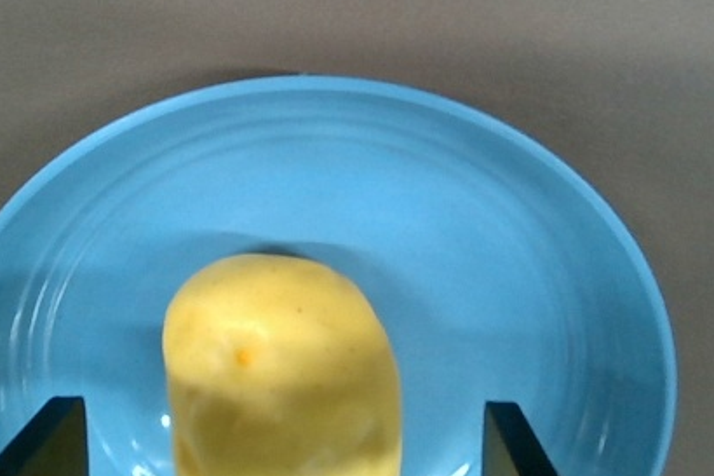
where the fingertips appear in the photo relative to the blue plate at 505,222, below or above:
below
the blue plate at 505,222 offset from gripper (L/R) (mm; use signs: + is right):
56
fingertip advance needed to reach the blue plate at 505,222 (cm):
2.1
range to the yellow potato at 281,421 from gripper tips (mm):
12
